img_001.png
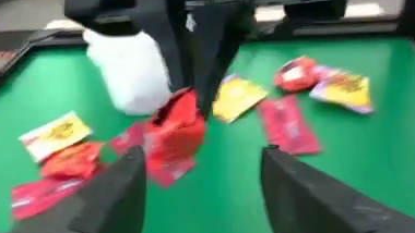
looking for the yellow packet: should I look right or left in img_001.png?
left
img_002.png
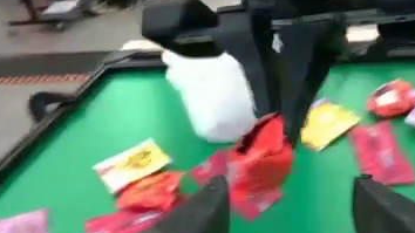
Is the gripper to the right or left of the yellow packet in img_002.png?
right
